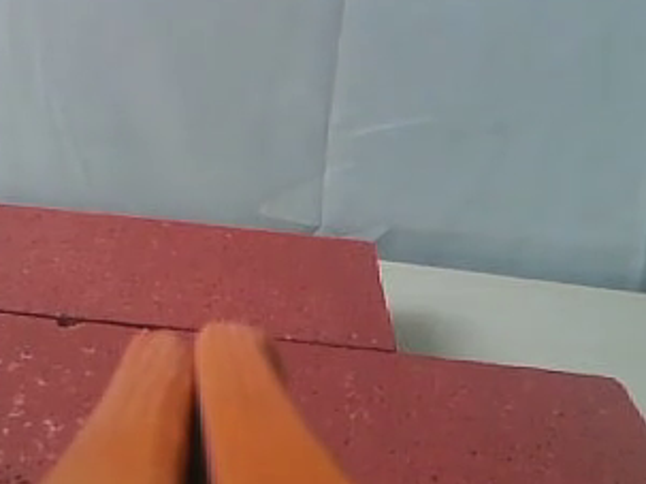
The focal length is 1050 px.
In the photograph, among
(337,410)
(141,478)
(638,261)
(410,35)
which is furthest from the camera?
(638,261)

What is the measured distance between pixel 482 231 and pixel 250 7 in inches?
8.96

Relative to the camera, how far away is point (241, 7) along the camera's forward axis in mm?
682

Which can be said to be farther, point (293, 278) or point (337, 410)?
point (293, 278)

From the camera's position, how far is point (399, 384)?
514 mm

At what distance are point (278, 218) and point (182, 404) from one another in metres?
0.655

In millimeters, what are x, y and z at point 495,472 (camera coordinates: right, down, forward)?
(71, 96, 470)

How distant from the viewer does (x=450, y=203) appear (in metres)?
0.748

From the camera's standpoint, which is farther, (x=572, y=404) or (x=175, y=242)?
(x=175, y=242)

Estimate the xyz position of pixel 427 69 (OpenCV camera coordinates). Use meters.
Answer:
(0.069, -0.115, 0.704)

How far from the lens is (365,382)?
20.13 inches

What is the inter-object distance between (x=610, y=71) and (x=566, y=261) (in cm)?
14.0

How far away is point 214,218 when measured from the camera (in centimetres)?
75.1

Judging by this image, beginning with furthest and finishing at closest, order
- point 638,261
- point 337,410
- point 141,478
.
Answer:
point 638,261, point 337,410, point 141,478

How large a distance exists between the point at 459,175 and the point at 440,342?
0.455 ft

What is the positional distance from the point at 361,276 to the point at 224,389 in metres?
0.502

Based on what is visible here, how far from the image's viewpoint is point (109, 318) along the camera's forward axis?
0.527 metres

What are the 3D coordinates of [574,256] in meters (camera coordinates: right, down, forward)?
(0.174, 0.009, 0.767)

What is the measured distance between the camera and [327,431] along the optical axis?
0.475 metres

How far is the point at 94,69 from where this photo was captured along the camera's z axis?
0.700m

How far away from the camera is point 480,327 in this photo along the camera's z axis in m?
0.672

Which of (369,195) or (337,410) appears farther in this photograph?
(369,195)

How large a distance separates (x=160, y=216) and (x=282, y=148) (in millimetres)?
102
